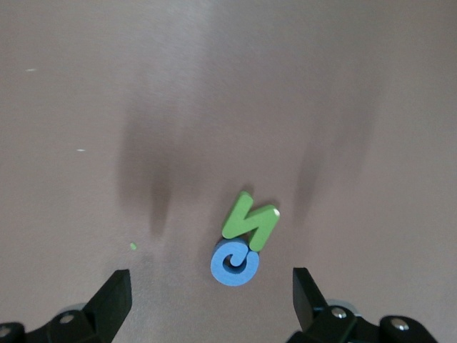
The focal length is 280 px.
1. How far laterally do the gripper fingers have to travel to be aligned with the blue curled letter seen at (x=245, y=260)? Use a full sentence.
I need to move sideways to line up with the blue curled letter seen at (x=245, y=260), and the move is 2.1 cm right.
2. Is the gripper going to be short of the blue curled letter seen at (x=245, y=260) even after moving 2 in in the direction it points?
No.
